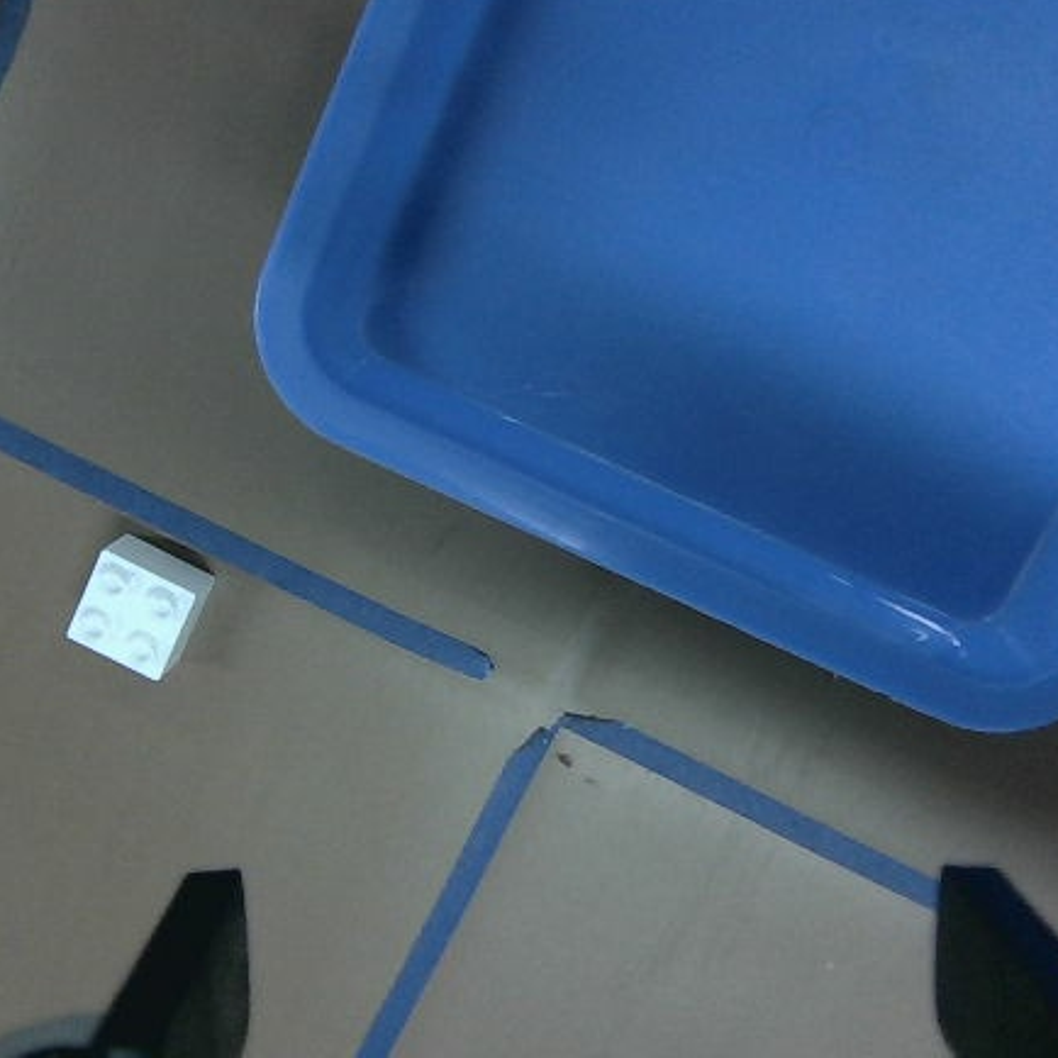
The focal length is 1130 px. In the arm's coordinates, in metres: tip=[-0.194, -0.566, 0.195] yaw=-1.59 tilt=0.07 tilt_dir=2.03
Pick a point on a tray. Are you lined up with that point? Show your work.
Tray: pixel (803, 252)
Spot straight below the gripper: (590, 568)
Offset right in the picture: about 0.063 m
Offset up in the picture: about 0.095 m
Picture right, in the arm's axes = (cos(yaw), sin(yaw)) = (cos(-1.59), sin(-1.59)) = (-0.019, -1.000)
Picture up, in the arm's axes = (-sin(yaw), cos(yaw)) = (1.000, -0.019)
Move = offset right * picture right + offset up * picture up = 0.063 * (-0.019, -1.000) + 0.095 * (1.000, -0.019) = (0.094, -0.065) m
Target = tip + move = (-0.194, -0.566) + (0.094, -0.065) = (-0.100, -0.631) m
Length of the move = sqrt(0.094^2 + (-0.065)^2) = 0.114 m
Lined up (within 0.02 m)? 0.114 >= 0.02, so no
